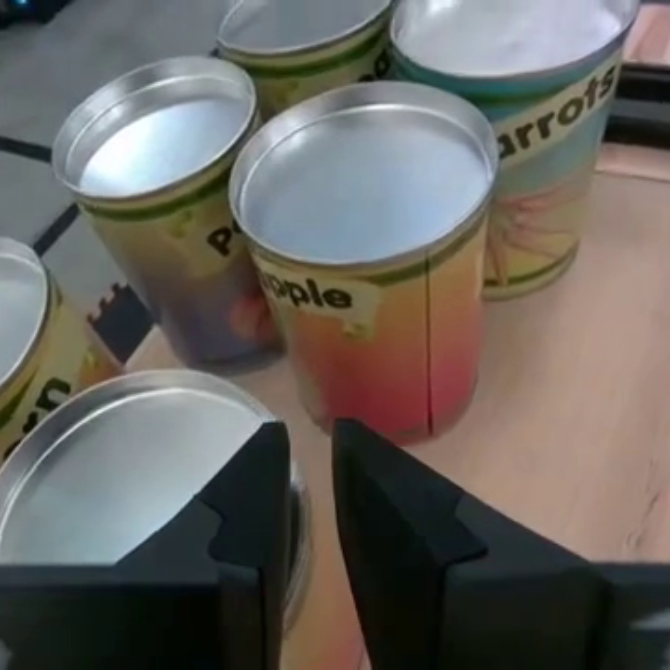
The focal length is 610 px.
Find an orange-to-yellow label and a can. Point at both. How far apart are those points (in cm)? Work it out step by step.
Orange-to-yellow label: pixel (373, 350), depth ≈ 16.0 cm
Can: pixel (116, 475), depth ≈ 13.2 cm
Difference in the image plane ≈ 6.7 cm
Depth difference = 16.0 - 13.2 = 2.8 cm
Straight-line distance = √(difference in the image plane² + depth difference²) = √(6.7² + 2.8²) = 7.3 cm
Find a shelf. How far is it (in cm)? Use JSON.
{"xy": [618, 261], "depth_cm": 22.4}
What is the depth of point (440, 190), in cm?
14.1
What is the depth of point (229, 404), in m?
0.135
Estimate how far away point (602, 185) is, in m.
0.247
